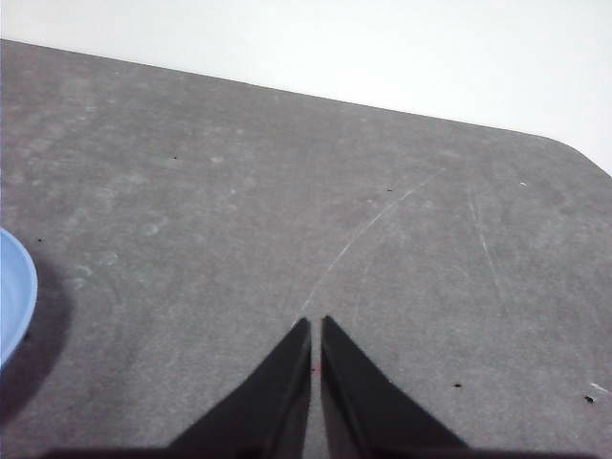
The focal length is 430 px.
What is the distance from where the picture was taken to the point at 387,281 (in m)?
0.34

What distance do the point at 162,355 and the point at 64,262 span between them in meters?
0.10

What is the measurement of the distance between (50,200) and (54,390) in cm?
17.8

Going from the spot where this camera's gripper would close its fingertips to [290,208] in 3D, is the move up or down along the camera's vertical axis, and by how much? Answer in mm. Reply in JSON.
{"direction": "up", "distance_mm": 48}

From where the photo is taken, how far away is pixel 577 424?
0.27 m

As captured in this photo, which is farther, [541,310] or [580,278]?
[580,278]

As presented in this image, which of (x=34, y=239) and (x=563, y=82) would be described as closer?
(x=34, y=239)

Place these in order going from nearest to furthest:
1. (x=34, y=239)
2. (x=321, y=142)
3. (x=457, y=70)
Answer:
(x=34, y=239) < (x=321, y=142) < (x=457, y=70)

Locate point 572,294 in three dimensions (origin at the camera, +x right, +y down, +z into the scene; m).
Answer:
(0.227, 0.058, 0.380)

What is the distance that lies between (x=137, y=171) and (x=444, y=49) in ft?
1.62

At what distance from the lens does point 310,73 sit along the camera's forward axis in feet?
2.21

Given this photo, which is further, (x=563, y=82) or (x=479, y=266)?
(x=563, y=82)

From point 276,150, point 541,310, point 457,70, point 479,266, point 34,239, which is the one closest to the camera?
point 34,239

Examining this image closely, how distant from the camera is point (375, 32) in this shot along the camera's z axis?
0.64 metres

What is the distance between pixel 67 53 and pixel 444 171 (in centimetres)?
55.9

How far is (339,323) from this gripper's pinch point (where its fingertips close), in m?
0.18

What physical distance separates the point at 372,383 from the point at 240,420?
0.087 feet

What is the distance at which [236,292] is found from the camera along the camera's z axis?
299 mm

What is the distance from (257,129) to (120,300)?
320mm

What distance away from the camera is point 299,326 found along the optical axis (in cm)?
11.6

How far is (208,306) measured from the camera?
283 mm

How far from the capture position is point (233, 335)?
0.27 m

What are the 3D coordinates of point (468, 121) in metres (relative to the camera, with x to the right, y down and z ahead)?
(0.258, -0.178, 0.723)

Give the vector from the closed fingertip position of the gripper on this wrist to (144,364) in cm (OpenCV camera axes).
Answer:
(-9.4, 4.6, 11.7)

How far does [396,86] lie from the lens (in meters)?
0.69

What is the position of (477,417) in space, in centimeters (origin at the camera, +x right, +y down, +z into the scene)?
(9.6, 11.1, 25.5)

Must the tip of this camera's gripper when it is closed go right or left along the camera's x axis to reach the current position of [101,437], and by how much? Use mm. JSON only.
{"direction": "left", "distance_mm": 100}
